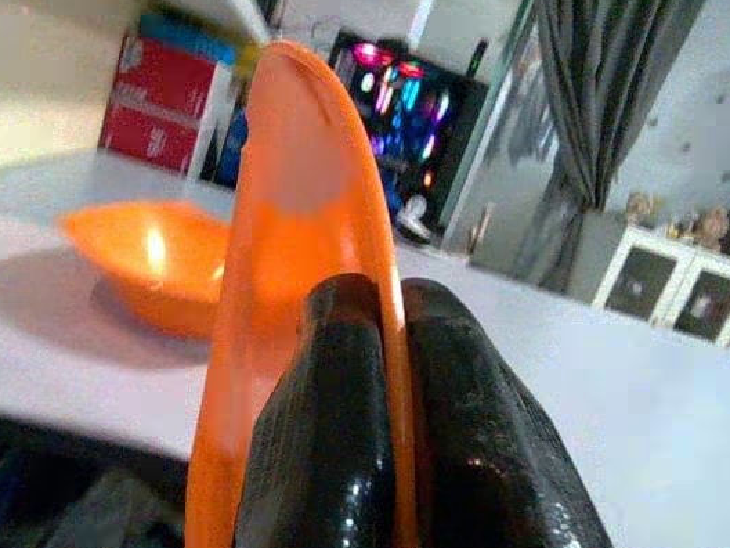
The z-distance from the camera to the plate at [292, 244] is 16.5 centimetres.
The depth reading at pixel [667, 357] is 85.9 centimetres.
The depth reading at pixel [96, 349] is 34.9 centimetres.
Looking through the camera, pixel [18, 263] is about 42.0 centimetres away.
